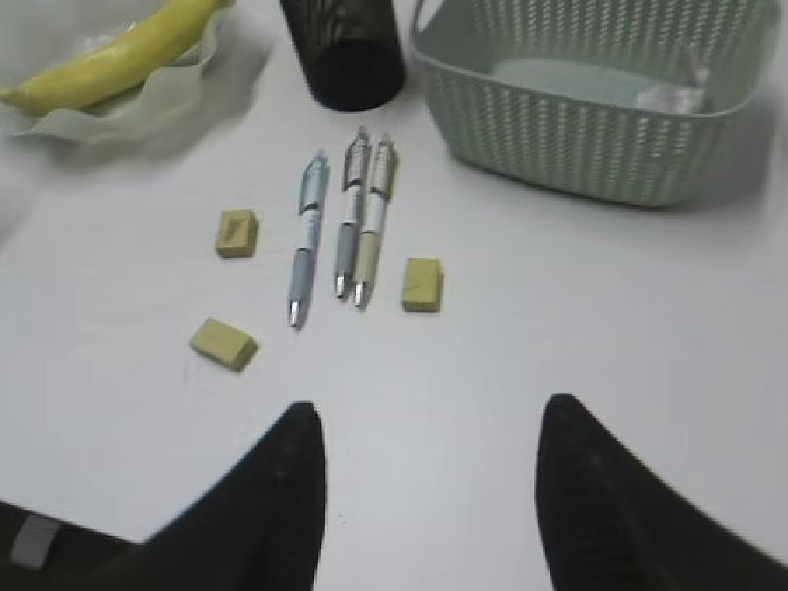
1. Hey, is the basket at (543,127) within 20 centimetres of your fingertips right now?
No
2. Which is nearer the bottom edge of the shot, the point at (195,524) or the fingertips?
The point at (195,524)
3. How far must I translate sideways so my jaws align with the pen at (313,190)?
Left: 7.2 centimetres
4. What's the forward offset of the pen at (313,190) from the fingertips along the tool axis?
35.0 centimetres
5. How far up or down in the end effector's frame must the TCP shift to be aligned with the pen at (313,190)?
Down: 4.3 centimetres
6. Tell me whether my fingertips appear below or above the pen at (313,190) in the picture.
Below
